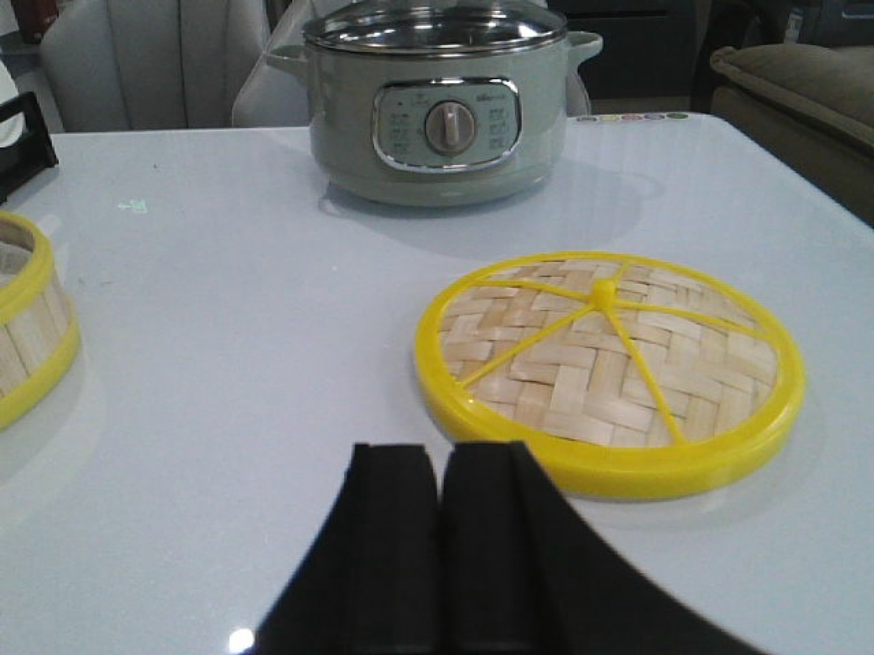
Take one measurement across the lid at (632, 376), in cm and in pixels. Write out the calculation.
Physical size ≈ 20.4 cm
Endpoints: (417, 357), (802, 392)
Size in pixels = √((802 − 417)² + (392 − 357)²) = 387 px
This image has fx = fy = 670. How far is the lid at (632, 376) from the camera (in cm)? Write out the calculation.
Depth = focal length × physical size / size in pixels = 670 × 20.4 / 387 = 35.3 cm
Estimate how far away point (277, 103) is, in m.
0.920
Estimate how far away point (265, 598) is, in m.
0.279
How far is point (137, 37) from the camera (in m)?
1.409
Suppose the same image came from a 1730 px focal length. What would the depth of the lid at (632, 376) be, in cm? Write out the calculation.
Depth = focal length × physical size / size in pixels = 1730 × 20.4 / 387 = 91.2 cm
